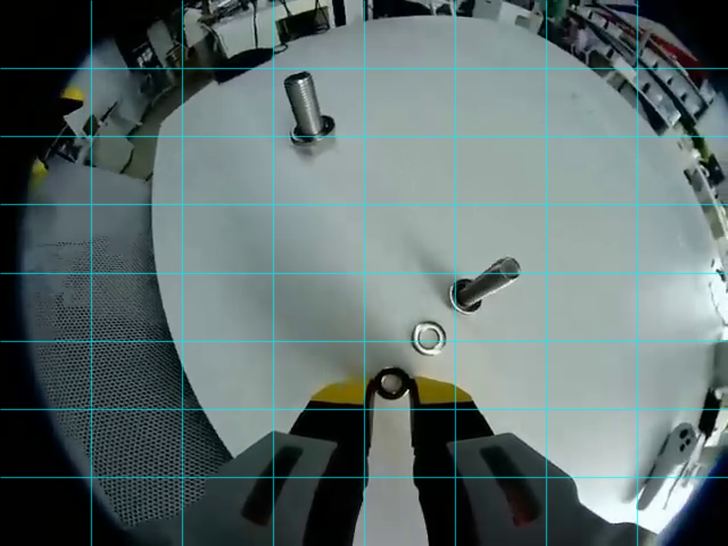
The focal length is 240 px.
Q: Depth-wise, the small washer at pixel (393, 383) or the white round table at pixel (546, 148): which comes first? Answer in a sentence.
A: Comparing the small washer at pixel (393, 383) and the white round table at pixel (546, 148), the smaller distance from the camera belongs to the small washer.
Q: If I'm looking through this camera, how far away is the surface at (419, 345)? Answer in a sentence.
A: In this image, the depth of the surface at (419, 345) is roughly 12.5 centimetres.
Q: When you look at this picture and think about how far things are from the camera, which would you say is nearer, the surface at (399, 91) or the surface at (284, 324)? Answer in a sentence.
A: Between the surface at (399, 91) and the surface at (284, 324), the one closer to the camera is the surface at (284, 324).
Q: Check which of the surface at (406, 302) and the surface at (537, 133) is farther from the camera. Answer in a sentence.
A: Between the surface at (537, 133) and the surface at (406, 302), the one that lies farther from the camera is the surface at (537, 133).
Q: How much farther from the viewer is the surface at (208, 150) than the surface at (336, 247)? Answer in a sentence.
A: The range offset of the surface at (208, 150) beyond the surface at (336, 247) is 3.6 centimetres.
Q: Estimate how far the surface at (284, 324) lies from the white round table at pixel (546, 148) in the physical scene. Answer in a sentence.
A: From the white round table at pixel (546, 148) to the surface at (284, 324) it is 27.0 centimetres.
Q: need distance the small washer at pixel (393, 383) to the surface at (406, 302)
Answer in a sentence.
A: The distance of the small washer at pixel (393, 383) from the surface at (406, 302) is about 4.6 centimetres.
